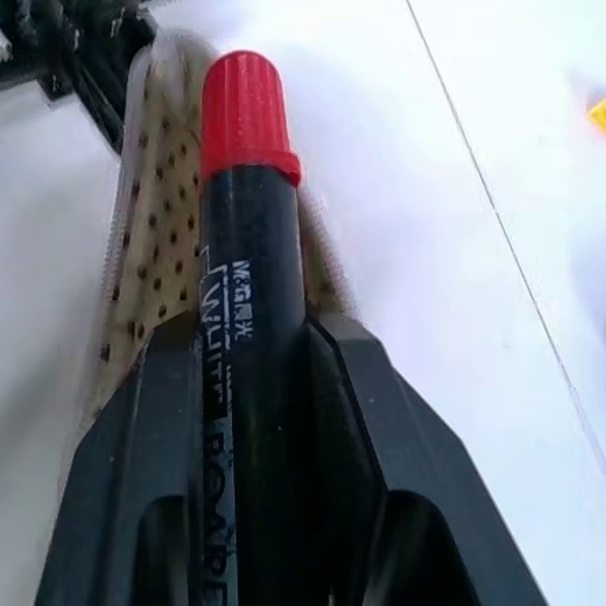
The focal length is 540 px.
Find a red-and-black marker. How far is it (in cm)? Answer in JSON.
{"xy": [261, 513], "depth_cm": 7.2}
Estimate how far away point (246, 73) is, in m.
0.117
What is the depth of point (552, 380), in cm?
29.3
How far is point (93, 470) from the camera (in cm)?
6.2
